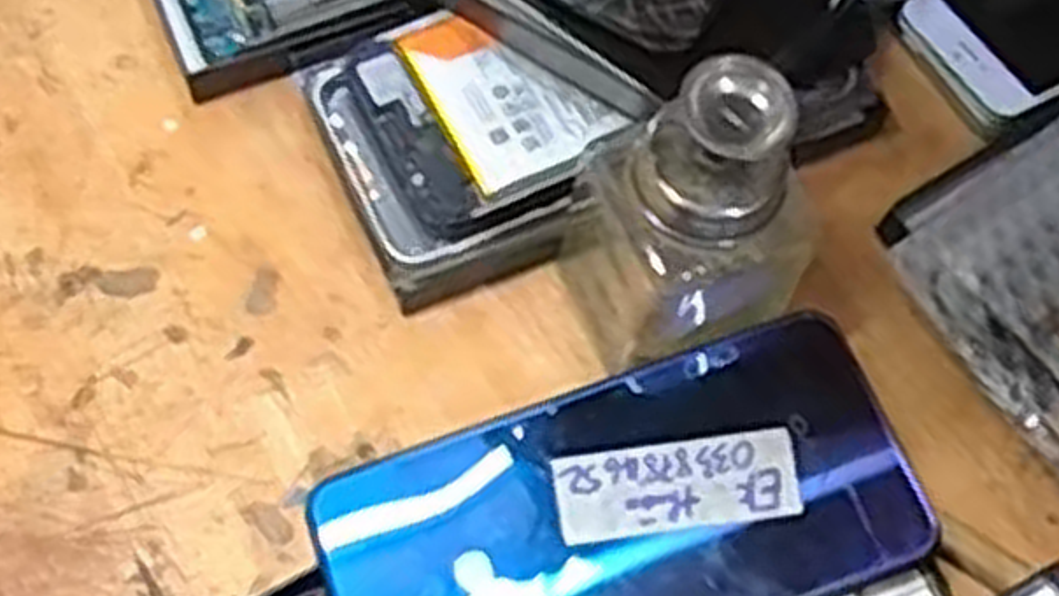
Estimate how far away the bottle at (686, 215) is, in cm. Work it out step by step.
Endpoints: (696, 66), (696, 347)
True size ≈ 7.7 cm
Size in pixels = 347 − 66 = 281 px
Focal length ≈ 1370 px
Depth = focal length × true size ÷ size in pixels = 1370 × 7.7 ÷ 281 = 37.5 cm
